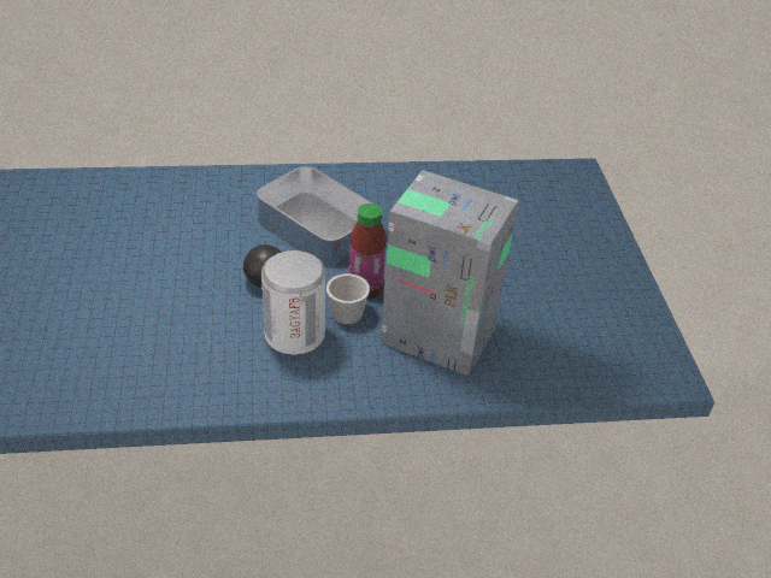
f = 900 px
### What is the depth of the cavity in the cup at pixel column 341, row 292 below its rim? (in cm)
4.0

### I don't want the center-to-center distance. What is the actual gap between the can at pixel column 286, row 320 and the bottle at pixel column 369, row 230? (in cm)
6.7

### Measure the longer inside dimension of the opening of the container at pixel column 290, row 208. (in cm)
15.0

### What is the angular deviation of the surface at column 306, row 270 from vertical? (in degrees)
90

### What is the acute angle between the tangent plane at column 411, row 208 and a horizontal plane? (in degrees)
0

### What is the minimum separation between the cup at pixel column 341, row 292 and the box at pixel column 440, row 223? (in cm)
3.4

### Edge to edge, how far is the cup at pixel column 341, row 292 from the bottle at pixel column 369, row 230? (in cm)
0.6

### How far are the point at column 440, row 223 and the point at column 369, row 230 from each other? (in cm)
16.1

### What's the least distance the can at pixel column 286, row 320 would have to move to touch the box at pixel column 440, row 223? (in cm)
7.0

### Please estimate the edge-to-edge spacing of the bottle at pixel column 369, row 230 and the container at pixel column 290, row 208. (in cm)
3.3

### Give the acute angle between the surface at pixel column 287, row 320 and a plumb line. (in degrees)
0

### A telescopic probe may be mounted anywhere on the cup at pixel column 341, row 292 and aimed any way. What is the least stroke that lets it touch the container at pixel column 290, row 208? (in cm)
6.3

